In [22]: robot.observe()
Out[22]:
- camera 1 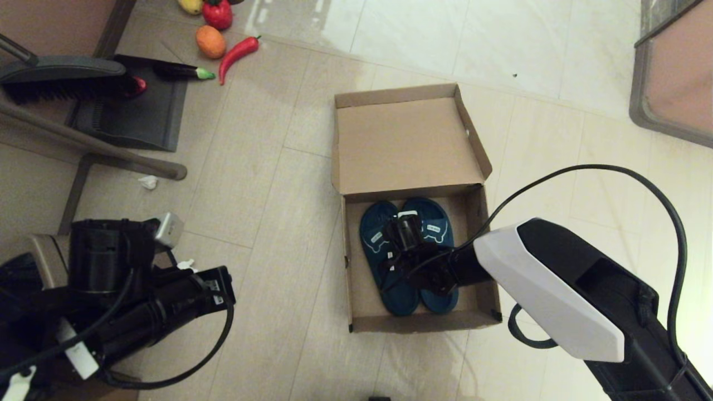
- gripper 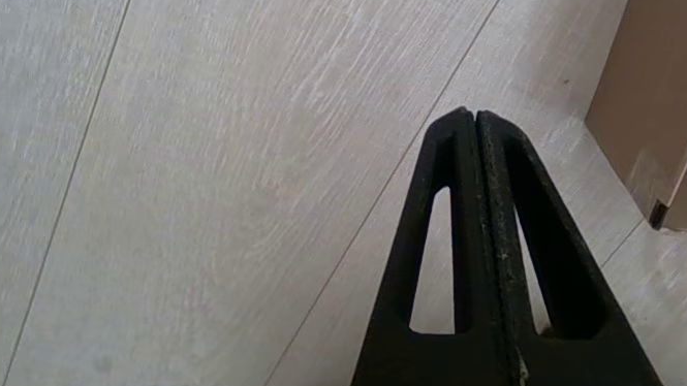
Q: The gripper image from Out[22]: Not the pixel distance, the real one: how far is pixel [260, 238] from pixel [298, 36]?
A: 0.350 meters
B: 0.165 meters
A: B: 0.165 meters
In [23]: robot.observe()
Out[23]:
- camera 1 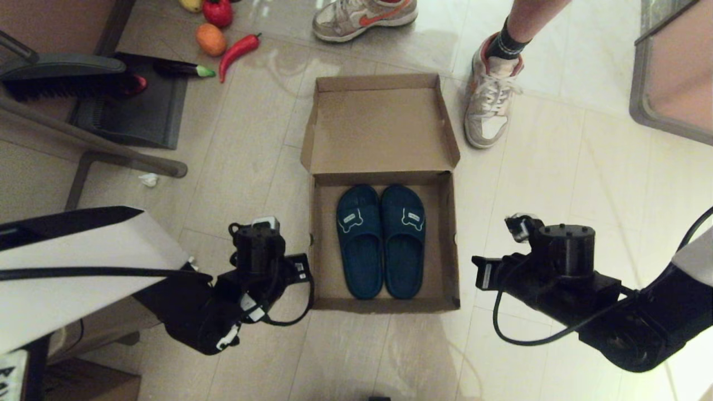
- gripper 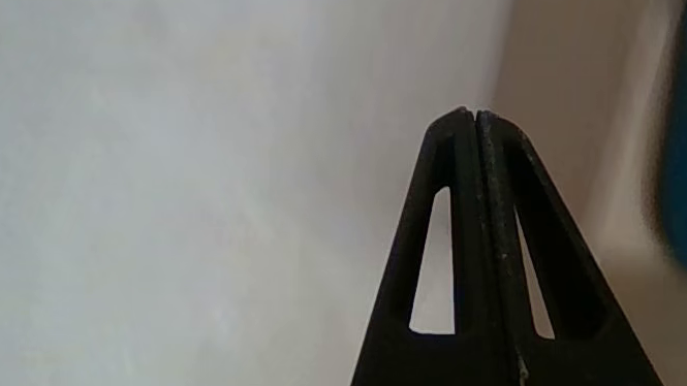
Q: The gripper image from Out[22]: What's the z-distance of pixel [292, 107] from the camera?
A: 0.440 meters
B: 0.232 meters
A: A: 0.440 meters
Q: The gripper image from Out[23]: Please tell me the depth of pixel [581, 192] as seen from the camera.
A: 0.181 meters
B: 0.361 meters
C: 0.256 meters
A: C: 0.256 meters
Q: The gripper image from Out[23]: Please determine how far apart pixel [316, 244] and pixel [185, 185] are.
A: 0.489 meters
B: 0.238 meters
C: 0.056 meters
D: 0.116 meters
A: C: 0.056 meters
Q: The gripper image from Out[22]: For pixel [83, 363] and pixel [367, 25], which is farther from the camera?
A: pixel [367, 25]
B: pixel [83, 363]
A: B: pixel [83, 363]
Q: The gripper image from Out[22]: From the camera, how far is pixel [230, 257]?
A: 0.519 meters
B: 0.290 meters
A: A: 0.519 meters
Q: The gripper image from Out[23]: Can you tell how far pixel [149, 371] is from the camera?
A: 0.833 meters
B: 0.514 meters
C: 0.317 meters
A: C: 0.317 meters
